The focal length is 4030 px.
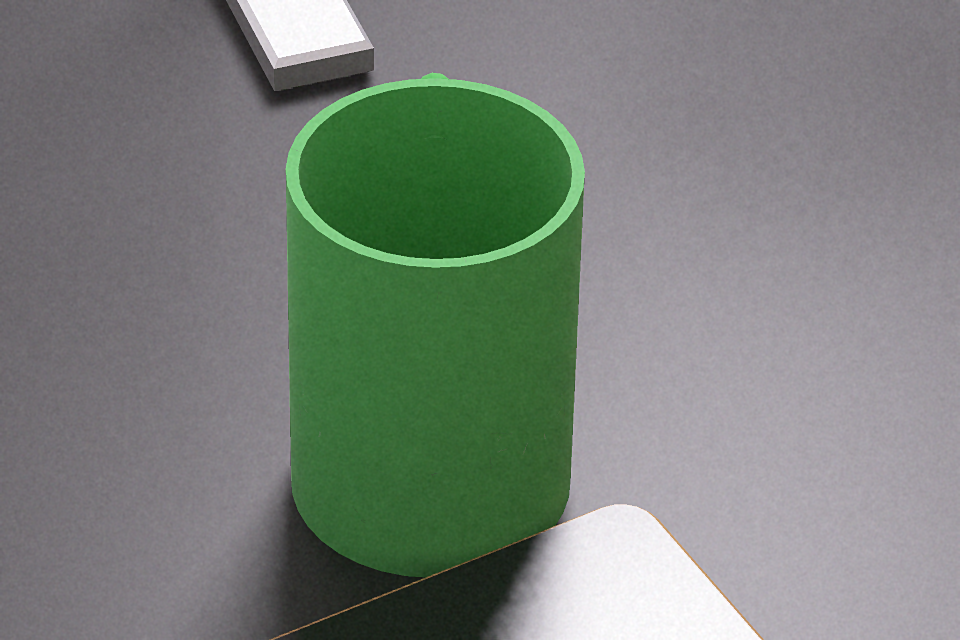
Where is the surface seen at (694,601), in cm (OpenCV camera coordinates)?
(5.3, 6.9, 98.9)

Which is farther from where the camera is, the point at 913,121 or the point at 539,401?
the point at 913,121

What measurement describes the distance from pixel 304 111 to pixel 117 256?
8.1 cm

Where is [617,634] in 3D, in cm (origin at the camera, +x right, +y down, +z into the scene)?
(3.3, 7.6, 98.0)

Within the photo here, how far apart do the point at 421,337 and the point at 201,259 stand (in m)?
0.16

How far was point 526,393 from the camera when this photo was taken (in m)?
0.98

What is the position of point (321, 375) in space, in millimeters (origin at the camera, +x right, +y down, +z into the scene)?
(-38, 13, 977)

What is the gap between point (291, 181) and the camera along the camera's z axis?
96.1 cm

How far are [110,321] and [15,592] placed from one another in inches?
4.07

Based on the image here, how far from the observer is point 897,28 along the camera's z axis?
118.0cm

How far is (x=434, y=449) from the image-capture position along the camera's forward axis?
97.7 cm

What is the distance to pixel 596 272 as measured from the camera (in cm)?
109.5

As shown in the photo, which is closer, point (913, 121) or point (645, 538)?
point (645, 538)

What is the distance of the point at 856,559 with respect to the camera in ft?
3.32

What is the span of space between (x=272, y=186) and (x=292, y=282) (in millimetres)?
148

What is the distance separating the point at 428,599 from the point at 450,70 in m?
0.22

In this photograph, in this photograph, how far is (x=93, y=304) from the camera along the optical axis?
1.08 m

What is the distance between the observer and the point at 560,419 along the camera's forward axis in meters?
1.00

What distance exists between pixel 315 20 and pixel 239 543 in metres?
0.20

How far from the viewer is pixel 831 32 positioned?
1.18 metres
